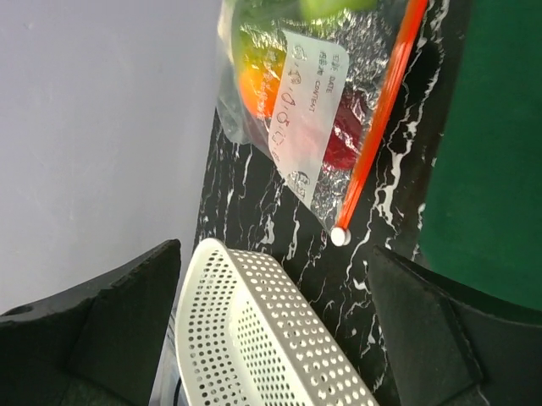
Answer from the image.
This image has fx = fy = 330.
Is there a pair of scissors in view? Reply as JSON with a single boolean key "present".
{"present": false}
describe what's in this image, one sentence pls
A wrist or gripper camera view with two dark fingers at the bottom edge, looking at a black marbled surface with a clear zip bag holding colorful items, a white perforated basket and a dark green object on the right.
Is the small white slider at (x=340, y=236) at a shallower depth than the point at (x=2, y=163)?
yes
